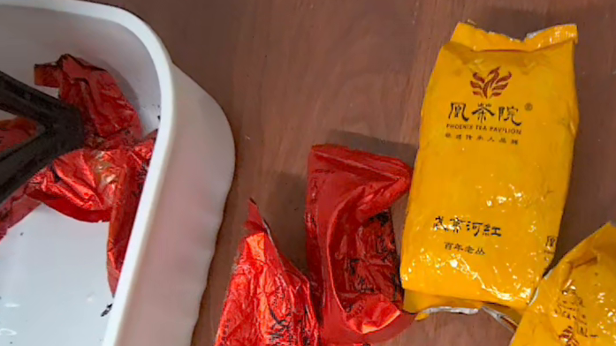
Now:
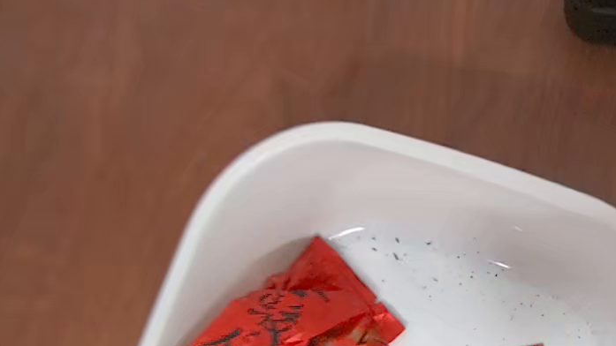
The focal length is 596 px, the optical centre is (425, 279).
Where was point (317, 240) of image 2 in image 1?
hidden
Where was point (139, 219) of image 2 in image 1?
out of view
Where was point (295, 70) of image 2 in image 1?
out of view
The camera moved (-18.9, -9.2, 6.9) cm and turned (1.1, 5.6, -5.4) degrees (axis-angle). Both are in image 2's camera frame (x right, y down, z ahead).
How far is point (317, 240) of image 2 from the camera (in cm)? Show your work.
Same point in image 1: hidden, so can't triangulate
Depth: about 23.9 cm
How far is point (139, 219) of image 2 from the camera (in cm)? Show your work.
Same point in image 1: out of view, so can't triangulate
Depth: about 27.2 cm
